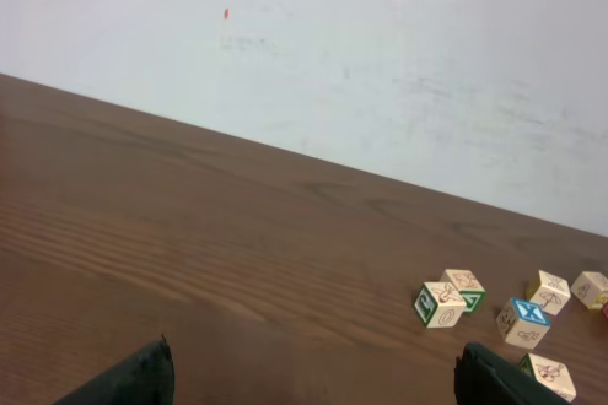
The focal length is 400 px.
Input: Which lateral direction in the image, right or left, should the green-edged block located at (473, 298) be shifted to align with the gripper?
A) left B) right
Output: A) left
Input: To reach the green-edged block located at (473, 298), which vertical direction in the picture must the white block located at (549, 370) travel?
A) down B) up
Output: B) up
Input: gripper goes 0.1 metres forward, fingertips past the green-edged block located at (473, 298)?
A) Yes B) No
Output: B) No
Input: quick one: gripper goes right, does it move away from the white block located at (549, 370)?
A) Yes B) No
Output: B) No
